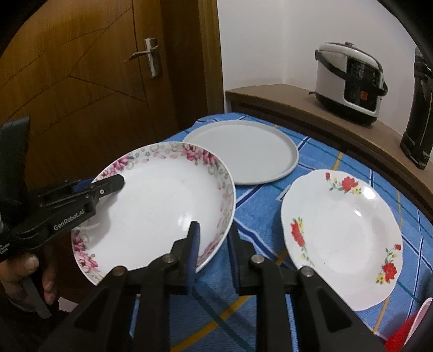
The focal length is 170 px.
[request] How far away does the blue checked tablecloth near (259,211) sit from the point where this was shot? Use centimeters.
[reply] 17.8
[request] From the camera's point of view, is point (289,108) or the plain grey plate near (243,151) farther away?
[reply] point (289,108)
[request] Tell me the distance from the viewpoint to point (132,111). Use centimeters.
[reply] 48.8
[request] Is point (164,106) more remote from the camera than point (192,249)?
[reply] Yes.
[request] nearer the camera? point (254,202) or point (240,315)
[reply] point (240,315)
